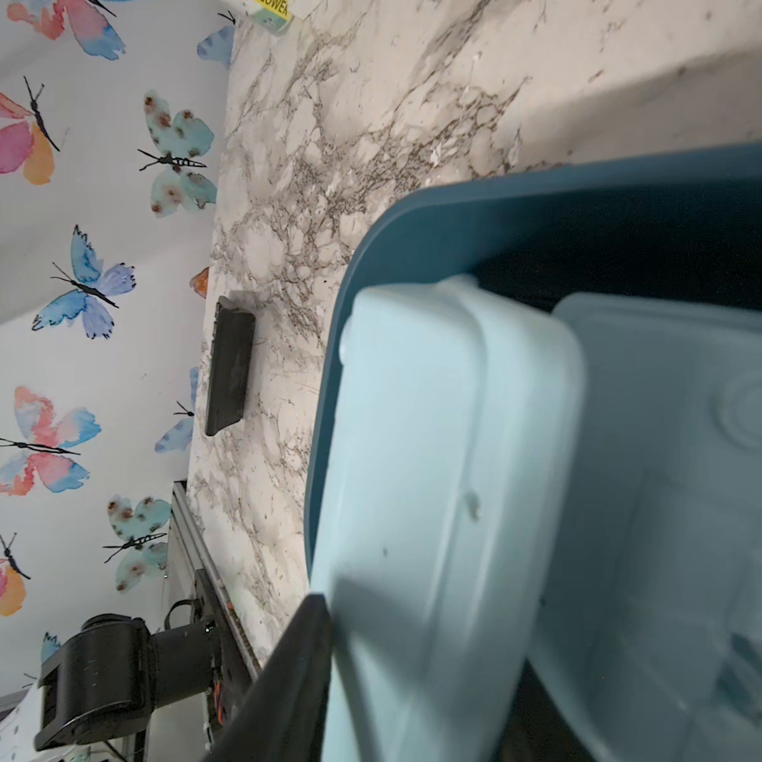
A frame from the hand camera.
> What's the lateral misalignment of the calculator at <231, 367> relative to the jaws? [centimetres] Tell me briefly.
Just about 15.4 cm left.
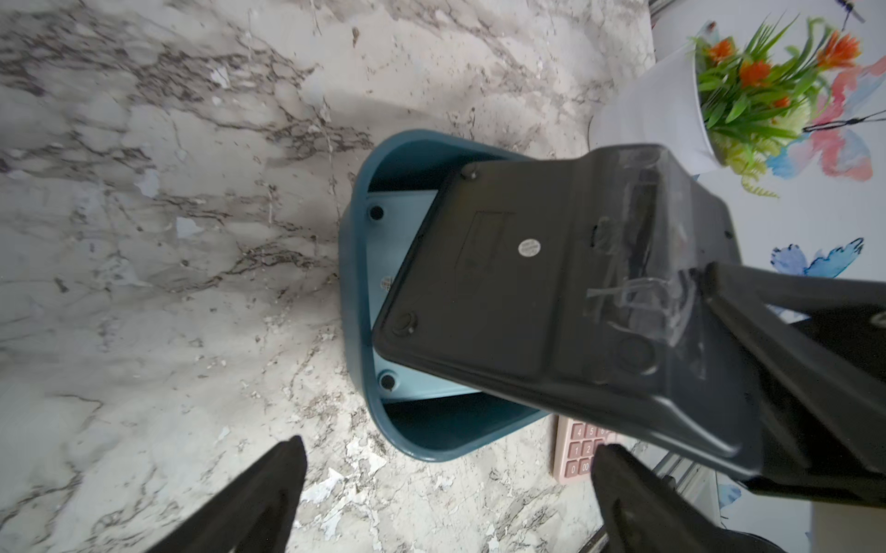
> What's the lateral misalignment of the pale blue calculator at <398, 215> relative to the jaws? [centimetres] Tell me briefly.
Just about 2.8 cm left.
